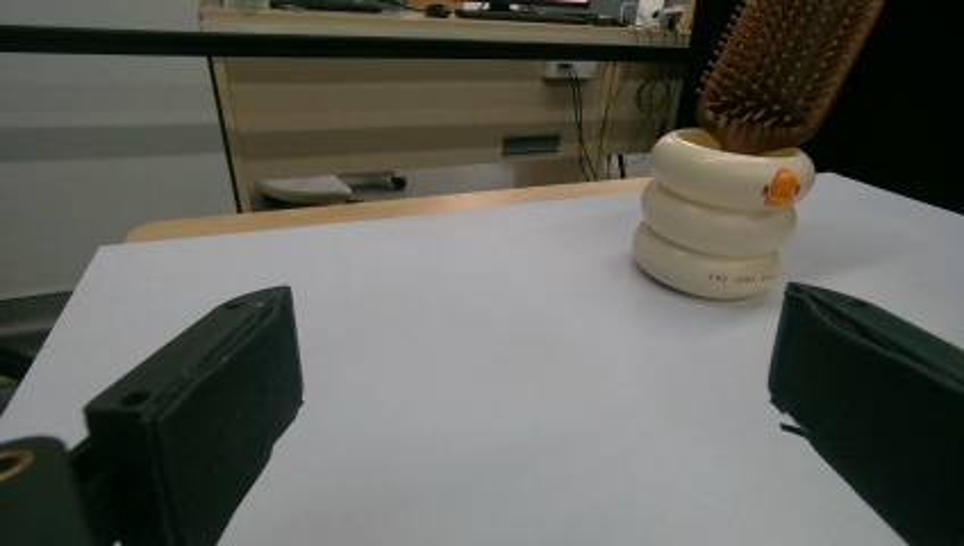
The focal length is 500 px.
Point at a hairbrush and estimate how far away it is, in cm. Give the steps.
Pixel: (792, 42)
Edges: (723, 34), (838, 93)
Span in the image = √((838 − 723)² + (93 − 34)²) = 129 px
Actual span ≈ 8.5 cm
Distance from the camera = focal length × actual span / span in the image = 500 × 8.5 / 129 = 32.9 cm
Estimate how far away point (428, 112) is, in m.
1.454
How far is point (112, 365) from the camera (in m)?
0.250
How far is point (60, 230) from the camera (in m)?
1.181
